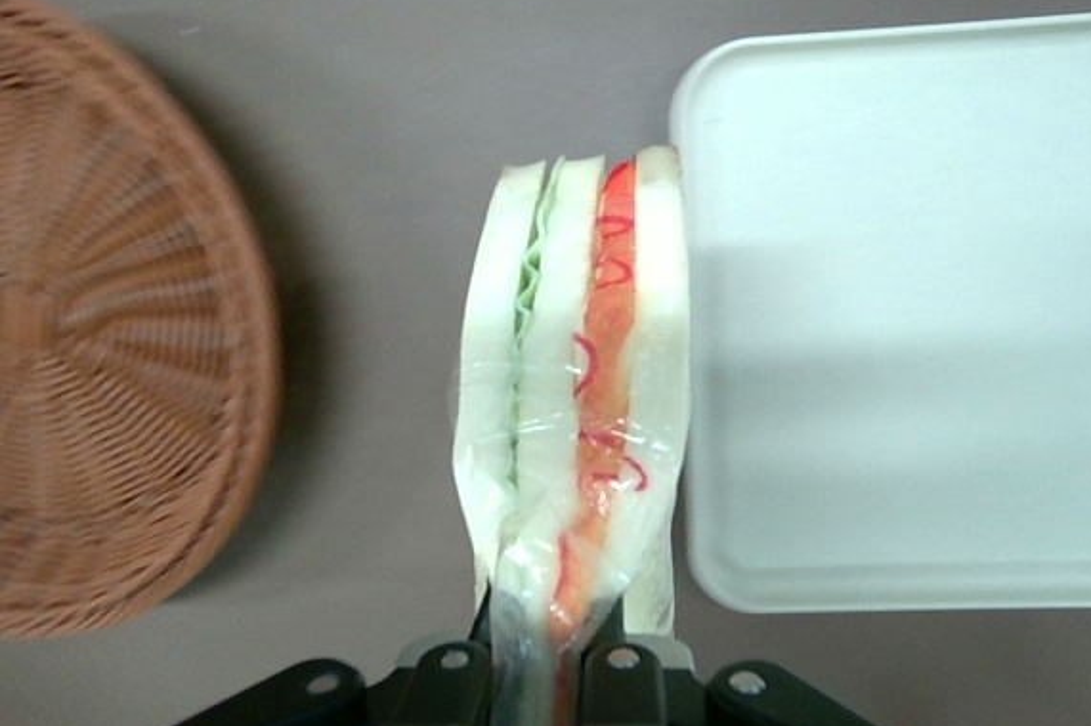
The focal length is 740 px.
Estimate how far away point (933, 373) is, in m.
0.342
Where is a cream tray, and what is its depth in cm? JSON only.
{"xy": [956, 304], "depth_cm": 33.6}
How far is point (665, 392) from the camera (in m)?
0.153
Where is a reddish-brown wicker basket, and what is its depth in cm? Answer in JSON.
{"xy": [121, 325], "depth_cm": 35.7}
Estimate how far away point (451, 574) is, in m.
0.383
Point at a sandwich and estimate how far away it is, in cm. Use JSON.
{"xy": [568, 400], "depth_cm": 15.4}
